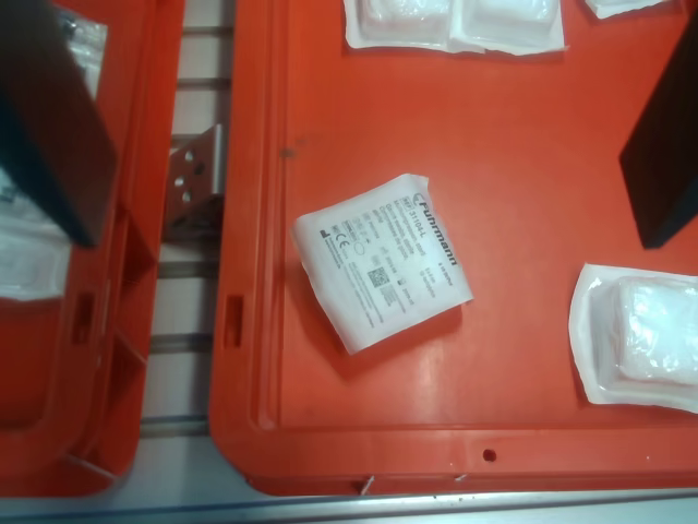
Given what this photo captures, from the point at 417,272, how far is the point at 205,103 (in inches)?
6.55

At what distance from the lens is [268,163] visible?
0.972 feet

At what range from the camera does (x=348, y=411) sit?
0.31 m

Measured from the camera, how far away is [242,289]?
25.6 centimetres

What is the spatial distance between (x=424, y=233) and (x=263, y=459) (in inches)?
5.47

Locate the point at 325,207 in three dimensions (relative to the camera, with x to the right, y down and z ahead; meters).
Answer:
(-0.013, -0.025, 0.358)

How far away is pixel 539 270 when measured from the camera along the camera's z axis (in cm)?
34.7

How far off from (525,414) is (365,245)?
0.11 metres

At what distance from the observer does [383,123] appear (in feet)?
1.25

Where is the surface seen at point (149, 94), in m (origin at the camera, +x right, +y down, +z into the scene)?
(-0.101, -0.081, 0.338)

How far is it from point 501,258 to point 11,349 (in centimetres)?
24.5

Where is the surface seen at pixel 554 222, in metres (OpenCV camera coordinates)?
(0.110, -0.018, 0.360)

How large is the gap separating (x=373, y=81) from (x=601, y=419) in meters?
0.22

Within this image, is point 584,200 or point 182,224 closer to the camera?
point 182,224

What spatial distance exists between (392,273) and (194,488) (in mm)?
131

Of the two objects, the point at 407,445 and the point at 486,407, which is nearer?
the point at 407,445

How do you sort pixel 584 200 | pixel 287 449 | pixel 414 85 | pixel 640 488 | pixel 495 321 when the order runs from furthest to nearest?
pixel 414 85
pixel 584 200
pixel 495 321
pixel 640 488
pixel 287 449

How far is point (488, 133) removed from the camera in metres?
0.38

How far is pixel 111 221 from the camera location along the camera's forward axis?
268 mm

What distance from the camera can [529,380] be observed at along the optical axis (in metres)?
0.32

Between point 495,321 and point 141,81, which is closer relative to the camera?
point 141,81

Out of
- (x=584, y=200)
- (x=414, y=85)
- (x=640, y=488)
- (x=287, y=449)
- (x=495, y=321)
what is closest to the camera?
(x=287, y=449)

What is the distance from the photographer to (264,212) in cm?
28.2
